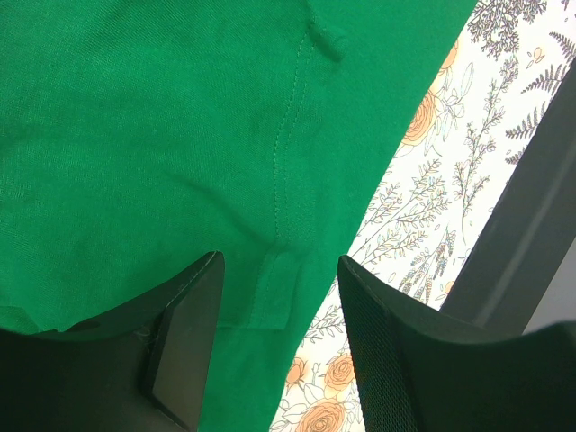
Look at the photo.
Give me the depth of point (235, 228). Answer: 0.168 m.
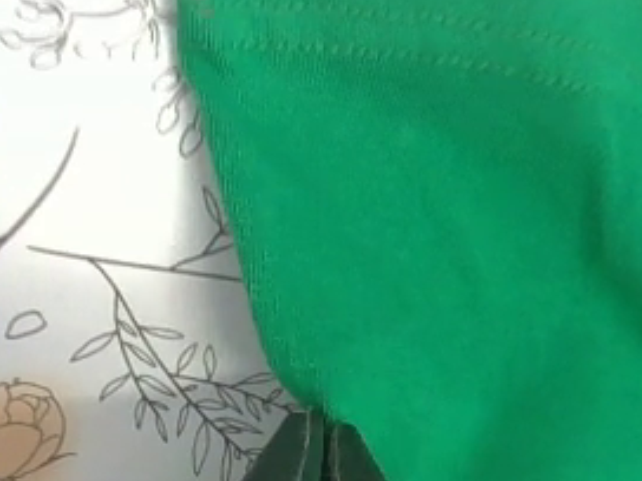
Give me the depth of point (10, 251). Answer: 0.158 m.
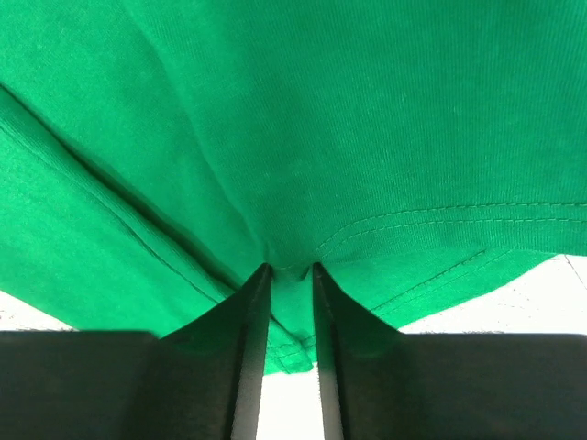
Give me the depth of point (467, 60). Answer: 0.090 m.
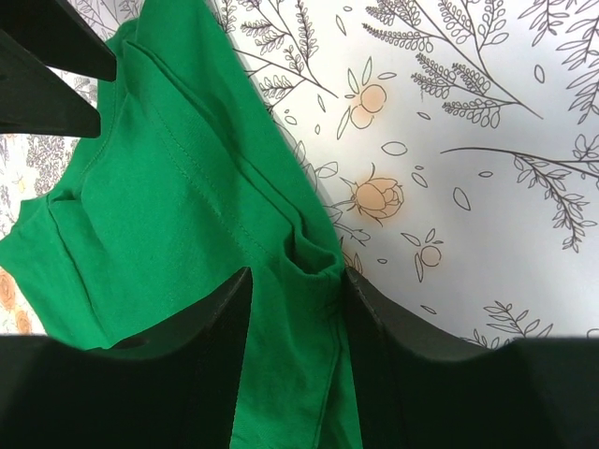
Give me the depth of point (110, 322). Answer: 0.225 m.
